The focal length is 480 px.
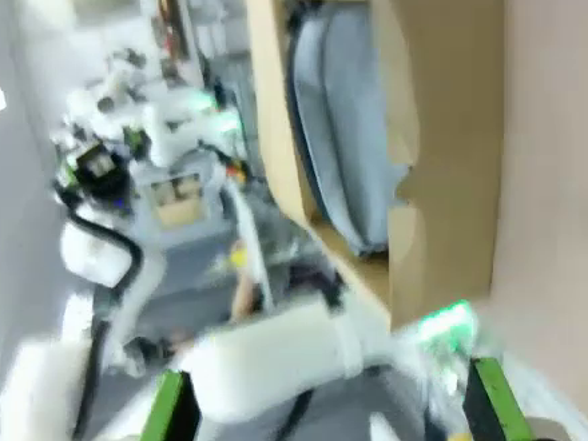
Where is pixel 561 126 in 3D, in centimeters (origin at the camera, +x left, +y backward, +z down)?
(-14.5, -23.4, -5.3)

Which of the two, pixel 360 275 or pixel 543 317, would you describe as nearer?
pixel 543 317

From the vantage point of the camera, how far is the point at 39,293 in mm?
3882

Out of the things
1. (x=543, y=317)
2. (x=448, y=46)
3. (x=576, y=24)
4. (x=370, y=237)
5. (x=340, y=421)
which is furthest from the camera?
(x=340, y=421)

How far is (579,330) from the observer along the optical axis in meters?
0.257

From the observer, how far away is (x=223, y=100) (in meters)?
2.358

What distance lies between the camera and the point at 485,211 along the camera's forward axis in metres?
0.306

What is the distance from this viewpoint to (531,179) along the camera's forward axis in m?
0.273

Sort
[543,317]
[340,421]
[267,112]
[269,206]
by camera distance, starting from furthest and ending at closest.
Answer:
[340,421] → [269,206] → [267,112] → [543,317]

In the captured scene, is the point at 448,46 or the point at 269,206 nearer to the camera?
the point at 448,46

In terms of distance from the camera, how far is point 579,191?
9.23 inches

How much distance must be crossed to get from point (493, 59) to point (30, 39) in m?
5.422

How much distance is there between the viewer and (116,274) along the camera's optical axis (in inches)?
28.92

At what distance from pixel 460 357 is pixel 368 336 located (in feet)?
0.460

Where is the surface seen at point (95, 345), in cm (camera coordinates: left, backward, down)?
(31.9, -72.0, 19.6)

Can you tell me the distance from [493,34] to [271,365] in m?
0.457

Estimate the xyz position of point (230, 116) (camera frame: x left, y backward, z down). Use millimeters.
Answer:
(272, -2054, -445)

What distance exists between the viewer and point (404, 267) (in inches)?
12.03

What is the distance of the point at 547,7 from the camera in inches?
8.48

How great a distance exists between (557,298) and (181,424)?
250 mm

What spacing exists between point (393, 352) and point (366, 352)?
0.044 meters

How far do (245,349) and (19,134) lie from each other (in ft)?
15.154

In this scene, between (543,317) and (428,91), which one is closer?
(428,91)
